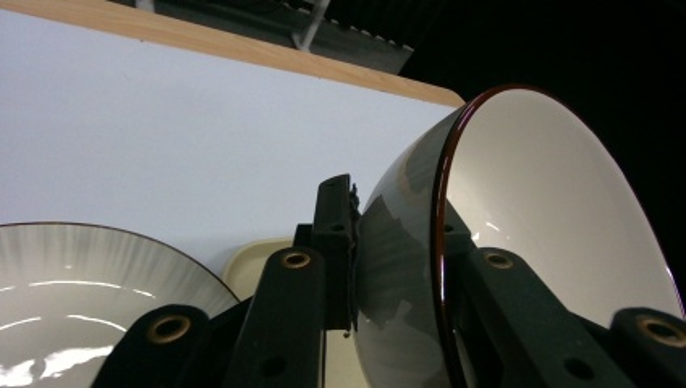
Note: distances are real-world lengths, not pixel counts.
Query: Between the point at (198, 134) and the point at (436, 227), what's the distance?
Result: Roughly 258 millimeters.
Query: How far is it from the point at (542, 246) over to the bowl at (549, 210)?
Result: ~18 millimeters
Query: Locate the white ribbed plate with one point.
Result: (80, 298)
